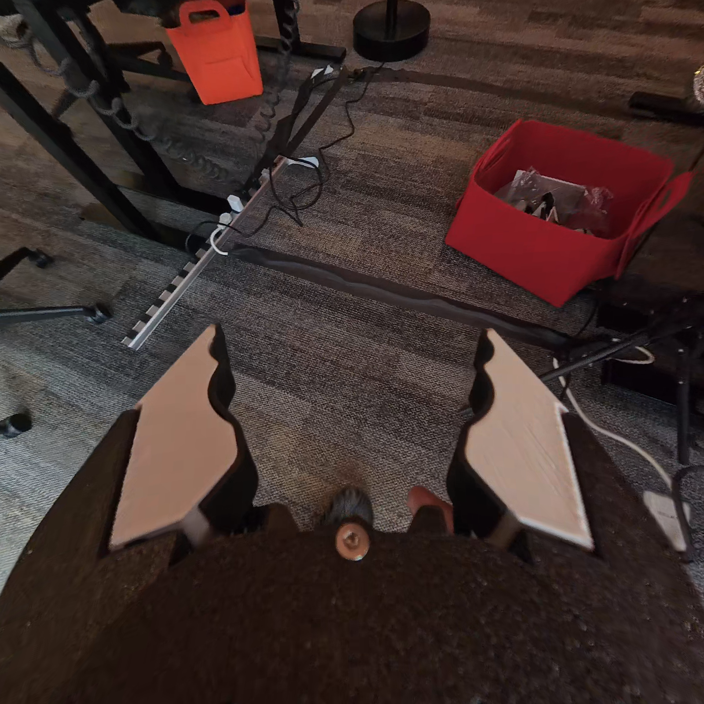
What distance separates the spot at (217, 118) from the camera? about 136.2 centimetres
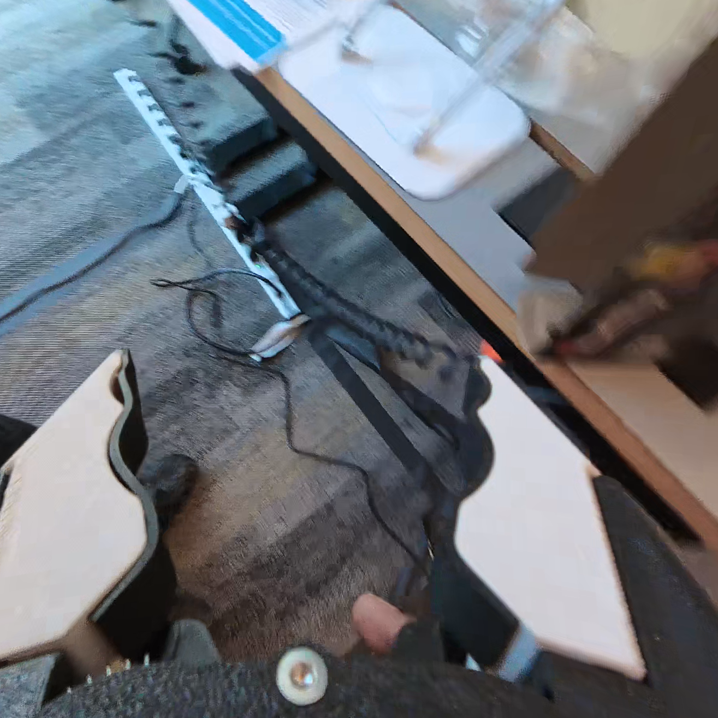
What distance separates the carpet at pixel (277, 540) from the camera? about 91.3 centimetres
